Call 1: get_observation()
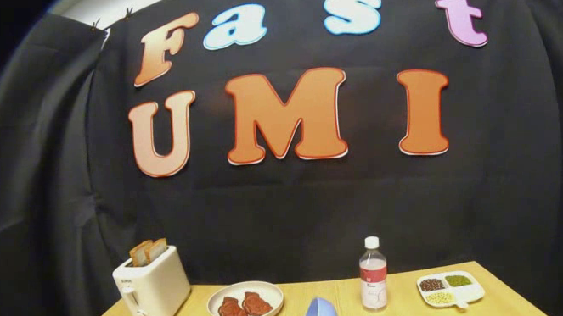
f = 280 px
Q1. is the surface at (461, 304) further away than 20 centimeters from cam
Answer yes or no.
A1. yes

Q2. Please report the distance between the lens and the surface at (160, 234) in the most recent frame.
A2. 87.7 centimeters

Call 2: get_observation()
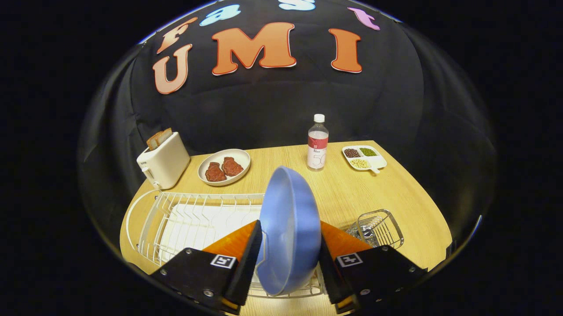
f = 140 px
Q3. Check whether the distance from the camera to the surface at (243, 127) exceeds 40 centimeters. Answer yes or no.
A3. yes

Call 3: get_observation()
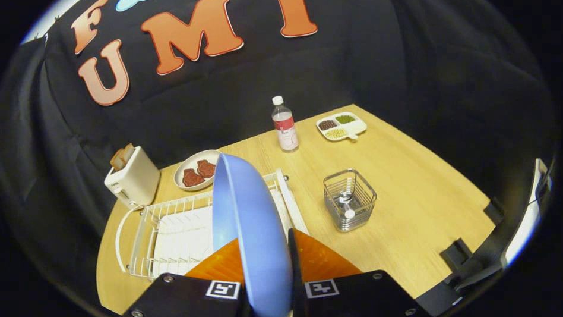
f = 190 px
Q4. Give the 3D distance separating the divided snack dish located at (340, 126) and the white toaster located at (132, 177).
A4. 70.1 centimeters

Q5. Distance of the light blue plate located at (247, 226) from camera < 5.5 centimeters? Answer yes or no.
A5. no

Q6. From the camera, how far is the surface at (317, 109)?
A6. 81.5 centimeters

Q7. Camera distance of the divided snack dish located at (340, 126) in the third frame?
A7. 64.3 centimeters

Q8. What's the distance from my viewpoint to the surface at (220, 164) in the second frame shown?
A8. 48.6 centimeters

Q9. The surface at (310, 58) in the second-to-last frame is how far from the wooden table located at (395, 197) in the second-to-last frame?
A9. 64.3 centimeters

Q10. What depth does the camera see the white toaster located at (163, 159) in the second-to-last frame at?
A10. 33.9 centimeters

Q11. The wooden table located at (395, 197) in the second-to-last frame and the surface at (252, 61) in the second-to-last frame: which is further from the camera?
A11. the surface at (252, 61) in the second-to-last frame

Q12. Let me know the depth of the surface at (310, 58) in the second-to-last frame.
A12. 42.1 centimeters

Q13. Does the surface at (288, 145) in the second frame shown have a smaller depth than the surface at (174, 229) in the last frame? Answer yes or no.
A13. no

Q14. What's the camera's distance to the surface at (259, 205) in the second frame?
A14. 33.1 centimeters

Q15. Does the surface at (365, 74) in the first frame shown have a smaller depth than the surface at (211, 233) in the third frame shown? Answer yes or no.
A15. no

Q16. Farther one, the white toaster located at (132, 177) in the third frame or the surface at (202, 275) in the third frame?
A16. the white toaster located at (132, 177) in the third frame

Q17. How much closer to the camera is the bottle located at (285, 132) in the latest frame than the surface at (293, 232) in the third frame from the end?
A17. 24.3 centimeters

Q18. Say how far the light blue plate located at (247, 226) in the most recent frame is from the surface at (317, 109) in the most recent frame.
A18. 79.5 centimeters

